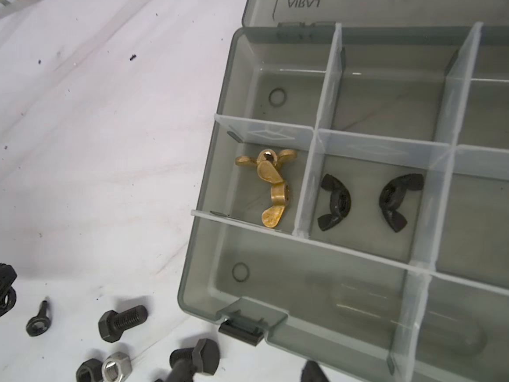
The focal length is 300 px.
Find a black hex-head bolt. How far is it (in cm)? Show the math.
Pixel: (123, 322)
Endpoints: (100, 334), (142, 305)
Size in pixels = sqrt((142 - 100)**2 + (334 - 305)**2) = 51 px
Actual size ~ 4.4 cm
Distance from the camera = focal length * actual size / size in pixels = 300 * 4.4 / 51 = 25.9 cm
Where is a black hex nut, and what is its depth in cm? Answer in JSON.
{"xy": [88, 375], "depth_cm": 28.7}
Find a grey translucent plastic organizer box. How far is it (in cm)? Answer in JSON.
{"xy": [197, 256], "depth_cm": 22.2}
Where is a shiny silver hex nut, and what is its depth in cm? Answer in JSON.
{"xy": [116, 369], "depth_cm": 28.2}
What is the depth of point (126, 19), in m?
0.317
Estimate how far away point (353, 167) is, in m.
0.223
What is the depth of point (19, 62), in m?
0.375
